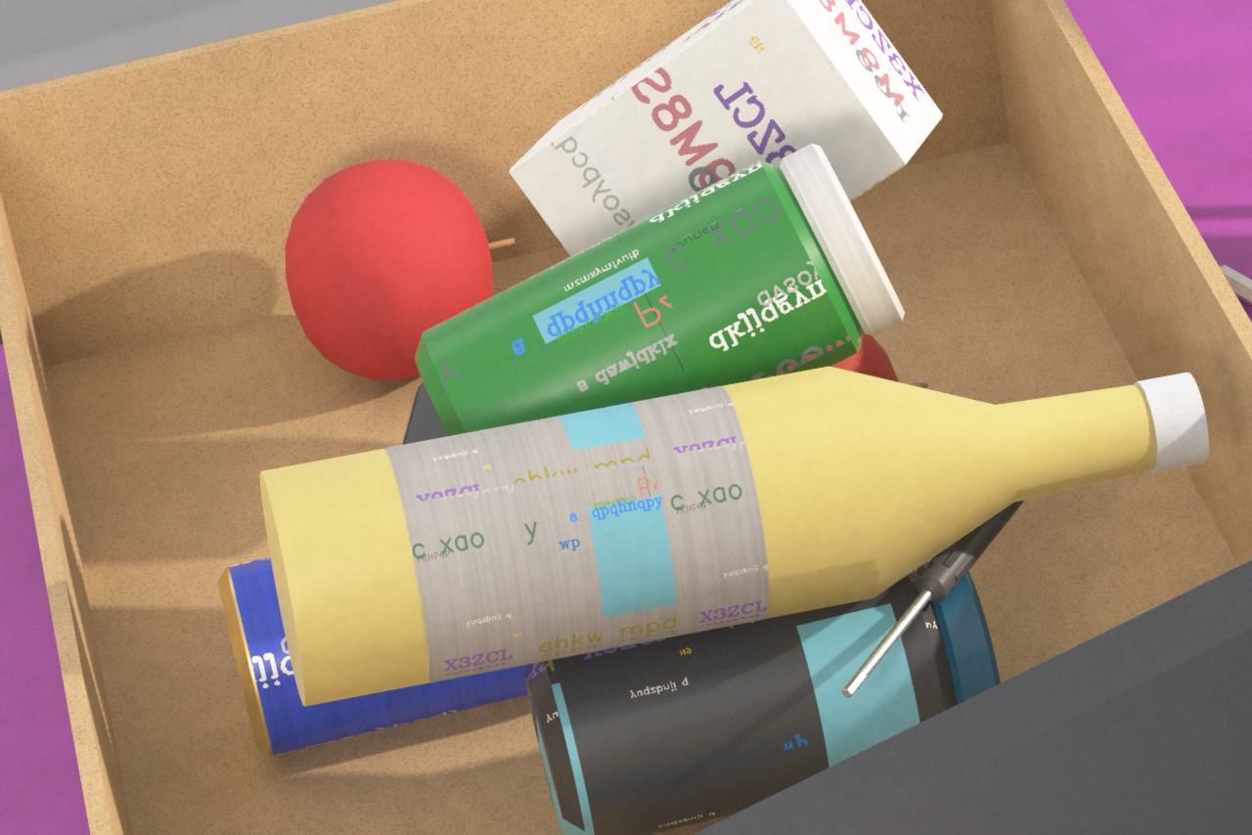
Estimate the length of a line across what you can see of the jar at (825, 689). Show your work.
True size ≈ 15.0 cm
Opposite edges: (543, 761), (992, 647)
Size in the image = √((992 − 543)² + (761 − 647)²) = 463 px
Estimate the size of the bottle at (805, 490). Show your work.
True size ≈ 30.3 cm
Opposite edges: (277, 589), (1205, 416)
Size in the image = √((1205 − 277)² + (589 − 416)²) = 944 px
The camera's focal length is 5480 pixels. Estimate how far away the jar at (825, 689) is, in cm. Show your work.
Distance from the camera = focal length × true size / size in the image = 5480 × 15.0 / 463 = 177.5 cm
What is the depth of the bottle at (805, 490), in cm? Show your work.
Distance from the camera = focal length × true size / size in the image = 5480 × 30.3 / 944 = 175.9 cm
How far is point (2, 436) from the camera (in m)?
2.089
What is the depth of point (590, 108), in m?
1.926
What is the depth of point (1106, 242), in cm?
198.7
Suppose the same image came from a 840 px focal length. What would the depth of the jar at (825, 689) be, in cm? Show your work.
Distance from the camera = focal length × true size / size in the image = 840 × 15.0 / 463 = 27.2 cm
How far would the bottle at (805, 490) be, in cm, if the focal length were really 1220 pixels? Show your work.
Distance from the camera = focal length × true size / size in the image = 1220 × 30.3 / 944 = 39.2 cm
